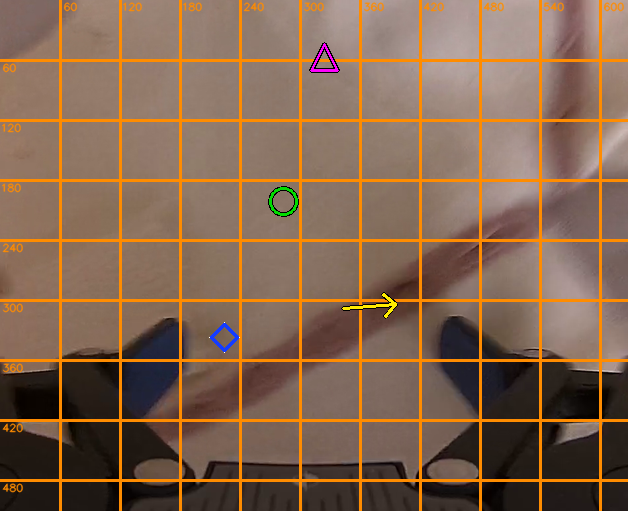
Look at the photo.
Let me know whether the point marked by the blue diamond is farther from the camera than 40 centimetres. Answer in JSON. {"estimate": false}
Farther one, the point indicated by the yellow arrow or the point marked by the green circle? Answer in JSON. {"estimate": "point marked by the green circle"}
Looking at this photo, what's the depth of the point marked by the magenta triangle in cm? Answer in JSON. {"estimate_cm": 18.8}
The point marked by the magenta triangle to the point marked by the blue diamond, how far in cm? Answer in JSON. {"estimate_cm": 11.7}
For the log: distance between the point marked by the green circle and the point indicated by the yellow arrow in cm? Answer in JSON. {"estimate_cm": 5.7}
